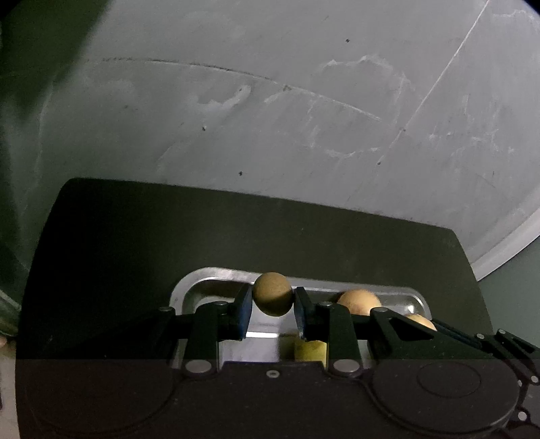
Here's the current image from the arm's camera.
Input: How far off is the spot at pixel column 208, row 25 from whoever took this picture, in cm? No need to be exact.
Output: Approximately 14 centimetres.
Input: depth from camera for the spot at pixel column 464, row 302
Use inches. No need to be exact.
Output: 13 inches from the camera.
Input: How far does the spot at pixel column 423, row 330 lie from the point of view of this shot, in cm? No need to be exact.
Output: 7 centimetres or so.
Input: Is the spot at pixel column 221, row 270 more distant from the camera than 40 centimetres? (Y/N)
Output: N
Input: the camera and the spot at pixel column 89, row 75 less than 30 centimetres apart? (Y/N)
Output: Y
